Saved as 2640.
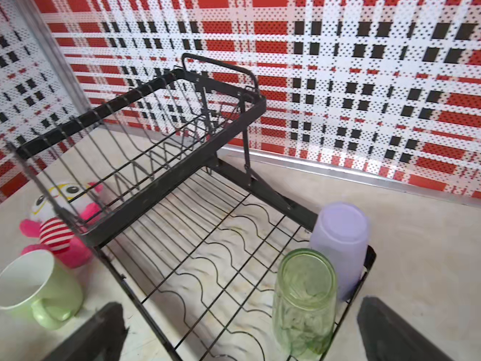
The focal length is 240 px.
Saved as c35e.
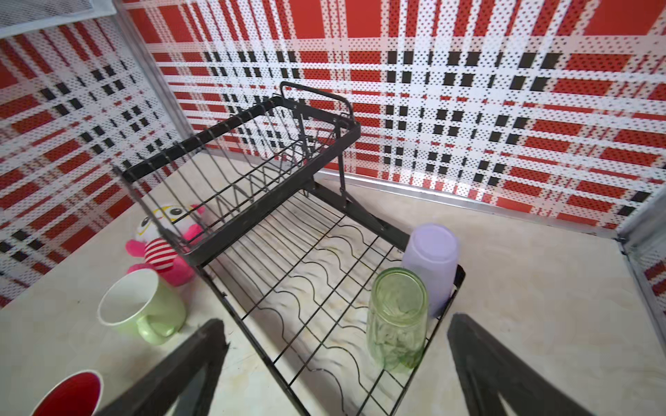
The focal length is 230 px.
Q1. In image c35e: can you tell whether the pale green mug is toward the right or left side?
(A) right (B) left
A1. B

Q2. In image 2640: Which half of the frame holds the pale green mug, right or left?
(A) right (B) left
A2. B

